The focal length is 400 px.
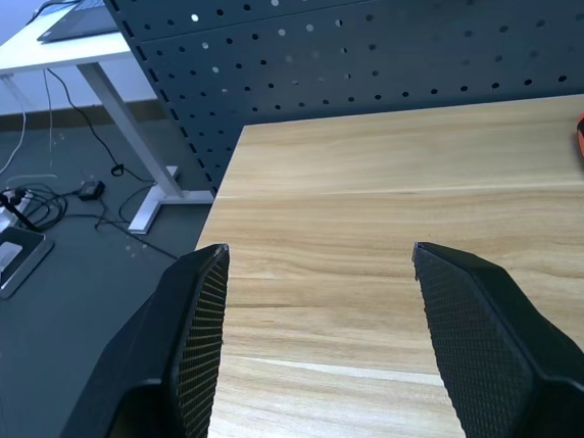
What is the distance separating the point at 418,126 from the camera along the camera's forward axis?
0.39m

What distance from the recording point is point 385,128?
400 mm

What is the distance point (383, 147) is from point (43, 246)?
149.3 centimetres

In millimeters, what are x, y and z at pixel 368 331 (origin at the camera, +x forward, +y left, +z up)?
(258, -49, -72)

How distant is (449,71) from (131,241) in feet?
4.20

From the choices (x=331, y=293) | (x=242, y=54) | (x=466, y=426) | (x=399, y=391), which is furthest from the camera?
(x=242, y=54)

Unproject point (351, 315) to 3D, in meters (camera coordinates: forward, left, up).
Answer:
(0.268, -0.040, -0.065)

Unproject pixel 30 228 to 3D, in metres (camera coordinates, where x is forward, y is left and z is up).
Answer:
(1.549, 1.022, -0.036)

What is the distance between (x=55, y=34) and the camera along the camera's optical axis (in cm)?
90.9

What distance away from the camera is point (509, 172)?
31.8 centimetres

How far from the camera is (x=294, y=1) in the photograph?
356 mm

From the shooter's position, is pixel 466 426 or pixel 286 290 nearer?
pixel 466 426

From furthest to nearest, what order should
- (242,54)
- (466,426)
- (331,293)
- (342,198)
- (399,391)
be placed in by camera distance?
(242,54) > (342,198) > (331,293) > (399,391) > (466,426)

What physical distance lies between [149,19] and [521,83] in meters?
0.37

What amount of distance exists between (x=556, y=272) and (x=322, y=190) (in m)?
0.19

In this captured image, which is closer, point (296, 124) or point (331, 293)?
point (331, 293)

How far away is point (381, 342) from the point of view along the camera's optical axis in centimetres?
25.1

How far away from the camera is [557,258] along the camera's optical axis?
257mm

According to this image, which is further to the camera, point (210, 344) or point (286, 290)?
point (286, 290)

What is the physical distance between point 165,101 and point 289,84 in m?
0.16

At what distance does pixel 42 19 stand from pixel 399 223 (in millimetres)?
1141

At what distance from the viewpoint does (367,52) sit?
14.98 inches

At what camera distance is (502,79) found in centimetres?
37.2
